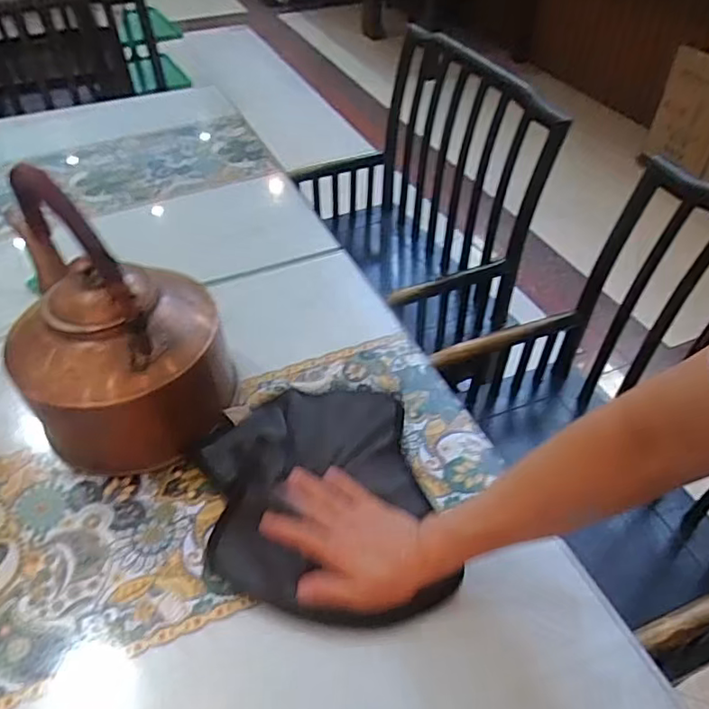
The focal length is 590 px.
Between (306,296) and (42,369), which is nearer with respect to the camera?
(42,369)

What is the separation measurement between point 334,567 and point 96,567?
0.221 metres

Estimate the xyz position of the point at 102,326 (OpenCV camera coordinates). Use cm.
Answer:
(-22.9, -2.4, 54.1)

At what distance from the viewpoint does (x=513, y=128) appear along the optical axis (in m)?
1.116

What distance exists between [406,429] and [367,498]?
0.355 feet

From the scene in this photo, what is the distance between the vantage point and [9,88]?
2.086 meters

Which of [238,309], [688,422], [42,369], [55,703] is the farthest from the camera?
[238,309]

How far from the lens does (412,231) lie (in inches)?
61.13

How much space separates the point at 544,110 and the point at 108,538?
3.210ft

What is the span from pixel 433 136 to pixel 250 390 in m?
1.043

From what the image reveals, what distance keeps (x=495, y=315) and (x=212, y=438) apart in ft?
2.619

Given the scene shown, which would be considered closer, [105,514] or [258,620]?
[258,620]

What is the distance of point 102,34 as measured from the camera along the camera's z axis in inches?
93.77

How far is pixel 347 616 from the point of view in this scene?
493mm

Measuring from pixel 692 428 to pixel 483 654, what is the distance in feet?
0.846

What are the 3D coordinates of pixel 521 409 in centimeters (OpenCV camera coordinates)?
(32.5, 10.8, 112.4)

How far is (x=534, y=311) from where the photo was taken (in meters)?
2.128

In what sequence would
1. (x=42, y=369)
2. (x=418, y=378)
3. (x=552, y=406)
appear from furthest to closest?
1. (x=552, y=406)
2. (x=418, y=378)
3. (x=42, y=369)

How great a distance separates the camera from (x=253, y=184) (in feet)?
3.323

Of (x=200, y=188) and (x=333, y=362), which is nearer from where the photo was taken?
(x=333, y=362)

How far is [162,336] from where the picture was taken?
1.806 ft

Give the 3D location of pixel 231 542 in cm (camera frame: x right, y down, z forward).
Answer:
(-11.4, 17.5, 53.9)

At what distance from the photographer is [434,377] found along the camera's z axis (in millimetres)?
697
